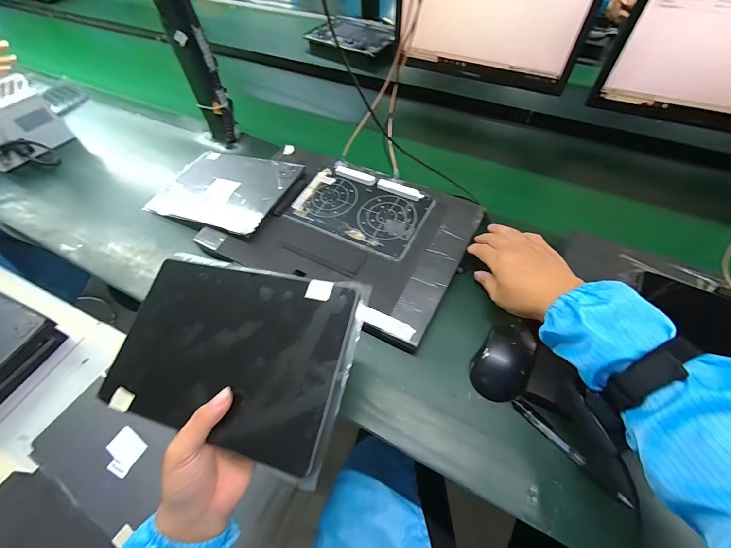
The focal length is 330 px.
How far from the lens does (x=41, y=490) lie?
0.449 meters

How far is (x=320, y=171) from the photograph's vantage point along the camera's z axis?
0.584m

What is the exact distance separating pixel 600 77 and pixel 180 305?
0.785 m

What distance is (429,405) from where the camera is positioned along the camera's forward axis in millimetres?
399

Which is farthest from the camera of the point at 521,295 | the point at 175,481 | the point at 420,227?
the point at 420,227

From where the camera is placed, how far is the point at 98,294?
3.944ft

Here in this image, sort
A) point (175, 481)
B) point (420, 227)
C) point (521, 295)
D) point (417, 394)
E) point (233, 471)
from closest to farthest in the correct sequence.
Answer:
point (175, 481)
point (233, 471)
point (521, 295)
point (417, 394)
point (420, 227)

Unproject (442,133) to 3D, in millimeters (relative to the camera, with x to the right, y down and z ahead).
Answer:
(183, -334, 795)

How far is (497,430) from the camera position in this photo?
372mm

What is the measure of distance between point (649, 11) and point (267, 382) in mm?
747

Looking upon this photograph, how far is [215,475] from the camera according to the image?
304mm

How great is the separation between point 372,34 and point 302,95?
10.49 inches

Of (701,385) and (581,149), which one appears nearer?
(701,385)

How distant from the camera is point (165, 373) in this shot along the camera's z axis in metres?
0.337

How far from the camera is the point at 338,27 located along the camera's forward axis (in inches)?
38.56

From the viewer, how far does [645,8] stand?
1.657 feet

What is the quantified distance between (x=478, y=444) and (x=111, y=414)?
1.655 ft

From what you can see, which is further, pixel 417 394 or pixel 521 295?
pixel 417 394

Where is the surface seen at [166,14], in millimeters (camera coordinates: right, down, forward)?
(-308, -401, 515)

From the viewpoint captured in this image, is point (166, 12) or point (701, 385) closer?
point (701, 385)

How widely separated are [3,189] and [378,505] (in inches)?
36.00

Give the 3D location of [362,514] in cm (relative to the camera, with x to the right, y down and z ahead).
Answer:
(-0.4, 34.9, 48.4)

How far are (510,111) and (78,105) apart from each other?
1014mm
